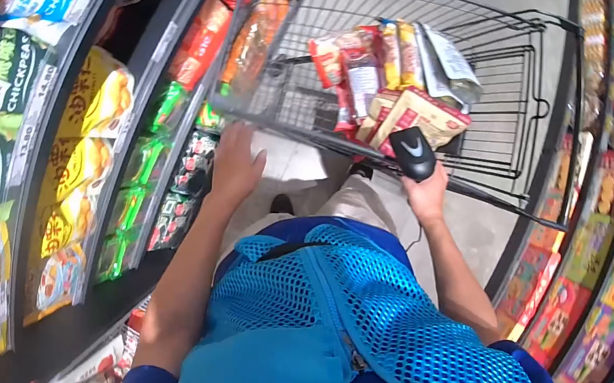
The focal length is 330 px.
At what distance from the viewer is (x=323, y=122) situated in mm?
1364

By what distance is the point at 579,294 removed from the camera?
0.865m

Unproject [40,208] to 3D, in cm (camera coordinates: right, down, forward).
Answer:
(-45.1, 2.7, 41.4)

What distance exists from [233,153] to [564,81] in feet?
5.551

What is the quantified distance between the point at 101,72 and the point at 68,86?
168mm

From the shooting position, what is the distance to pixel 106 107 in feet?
1.708

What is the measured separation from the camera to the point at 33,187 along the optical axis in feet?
1.177

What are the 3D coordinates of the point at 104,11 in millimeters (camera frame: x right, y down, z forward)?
(-284, -262, 346)

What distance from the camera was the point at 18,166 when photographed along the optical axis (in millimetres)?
321

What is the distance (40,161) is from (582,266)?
5.231 feet

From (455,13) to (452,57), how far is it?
0.127 m

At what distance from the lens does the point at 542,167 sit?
4.287ft

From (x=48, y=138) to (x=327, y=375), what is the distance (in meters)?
0.464

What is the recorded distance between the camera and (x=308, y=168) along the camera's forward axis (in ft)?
4.510

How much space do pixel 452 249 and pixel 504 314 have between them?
101.6cm

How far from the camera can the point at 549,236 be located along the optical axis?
1.106 meters

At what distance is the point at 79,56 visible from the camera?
346 millimetres

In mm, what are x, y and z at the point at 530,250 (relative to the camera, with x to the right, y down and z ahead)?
(1001, 258, 1188)
